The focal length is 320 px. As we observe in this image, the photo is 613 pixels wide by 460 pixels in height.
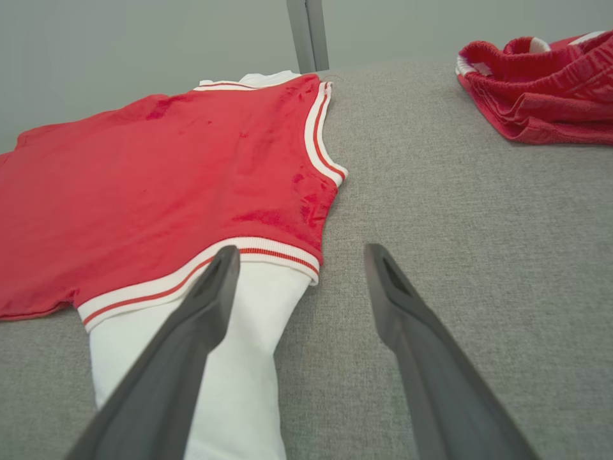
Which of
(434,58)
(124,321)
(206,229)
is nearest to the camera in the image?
(124,321)

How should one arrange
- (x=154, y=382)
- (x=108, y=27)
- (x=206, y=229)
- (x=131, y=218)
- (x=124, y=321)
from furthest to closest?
(x=108, y=27), (x=131, y=218), (x=206, y=229), (x=124, y=321), (x=154, y=382)

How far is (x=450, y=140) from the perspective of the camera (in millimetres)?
233

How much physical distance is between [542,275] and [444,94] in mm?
190

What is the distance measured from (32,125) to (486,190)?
112.3 cm

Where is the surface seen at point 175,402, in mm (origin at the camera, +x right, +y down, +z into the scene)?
(-25, 34, 60)

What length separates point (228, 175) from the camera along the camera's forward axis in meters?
0.223

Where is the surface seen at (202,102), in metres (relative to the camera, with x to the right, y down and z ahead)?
(-0.118, -0.145, 0.349)

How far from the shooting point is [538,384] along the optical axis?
0.130 metres

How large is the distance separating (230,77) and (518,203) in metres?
0.691

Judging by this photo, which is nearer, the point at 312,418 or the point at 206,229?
the point at 312,418

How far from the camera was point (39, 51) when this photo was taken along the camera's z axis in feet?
2.238

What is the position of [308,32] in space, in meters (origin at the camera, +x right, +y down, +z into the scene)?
(0.005, -0.412, 0.646)

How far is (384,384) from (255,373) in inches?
2.25

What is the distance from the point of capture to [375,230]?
18.9 centimetres

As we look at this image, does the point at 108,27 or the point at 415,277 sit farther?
the point at 108,27

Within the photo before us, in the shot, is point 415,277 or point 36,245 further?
point 36,245

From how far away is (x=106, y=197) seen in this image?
25.5cm

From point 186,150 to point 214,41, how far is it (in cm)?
51.5

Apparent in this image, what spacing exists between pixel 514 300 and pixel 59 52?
97.4 cm

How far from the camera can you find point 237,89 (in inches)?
14.33

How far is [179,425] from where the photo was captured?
6.1 centimetres

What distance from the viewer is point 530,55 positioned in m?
0.213
